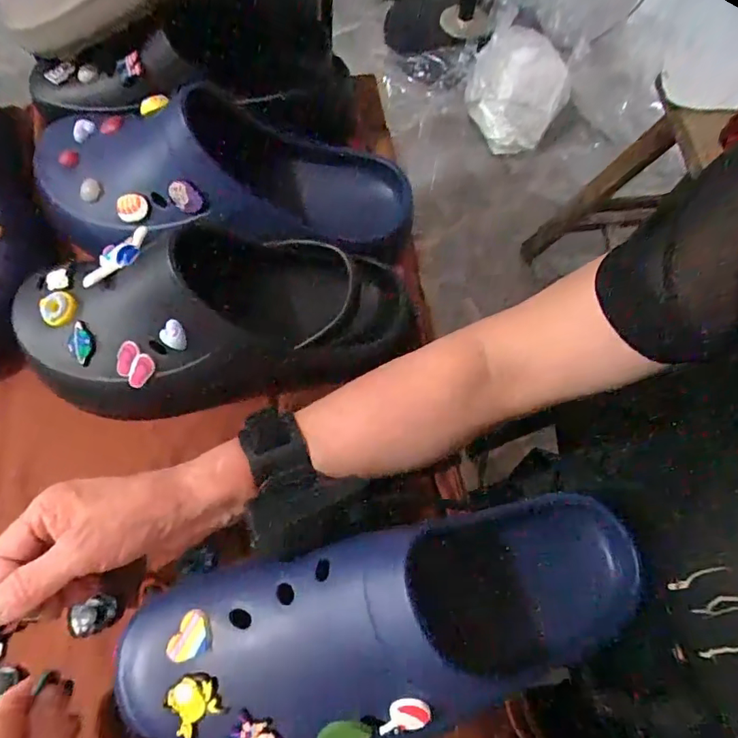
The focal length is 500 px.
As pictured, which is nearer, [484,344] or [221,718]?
[221,718]

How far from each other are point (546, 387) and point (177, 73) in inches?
15.28

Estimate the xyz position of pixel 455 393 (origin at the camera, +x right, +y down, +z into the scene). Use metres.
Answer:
(0.055, 0.016, 0.322)

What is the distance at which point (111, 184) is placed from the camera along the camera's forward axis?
0.386m

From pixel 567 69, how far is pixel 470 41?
23.6cm

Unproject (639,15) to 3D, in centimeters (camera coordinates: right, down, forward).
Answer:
(57.8, -75.4, 107.8)

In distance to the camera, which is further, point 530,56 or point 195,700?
point 530,56

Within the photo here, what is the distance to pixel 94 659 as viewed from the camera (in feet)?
1.057

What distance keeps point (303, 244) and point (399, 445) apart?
15.7 centimetres

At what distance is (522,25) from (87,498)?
1.343 m

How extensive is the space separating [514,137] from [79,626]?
3.992 feet

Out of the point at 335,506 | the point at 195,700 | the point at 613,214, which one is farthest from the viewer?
the point at 613,214

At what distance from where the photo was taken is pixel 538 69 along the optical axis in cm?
110.9

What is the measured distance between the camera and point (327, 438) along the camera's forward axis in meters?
0.320

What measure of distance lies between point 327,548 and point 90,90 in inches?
16.64

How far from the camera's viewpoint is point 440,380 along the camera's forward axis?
12.81 inches

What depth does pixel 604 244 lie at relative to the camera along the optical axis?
100.9 cm

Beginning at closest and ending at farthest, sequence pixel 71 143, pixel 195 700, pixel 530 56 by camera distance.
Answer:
1. pixel 195 700
2. pixel 71 143
3. pixel 530 56

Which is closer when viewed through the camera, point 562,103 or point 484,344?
point 484,344

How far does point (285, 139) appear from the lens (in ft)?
1.179

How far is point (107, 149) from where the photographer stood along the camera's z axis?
1.282 ft

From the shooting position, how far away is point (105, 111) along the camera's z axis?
42.5 cm

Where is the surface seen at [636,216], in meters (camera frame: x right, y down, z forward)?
(0.512, -0.291, 0.965)
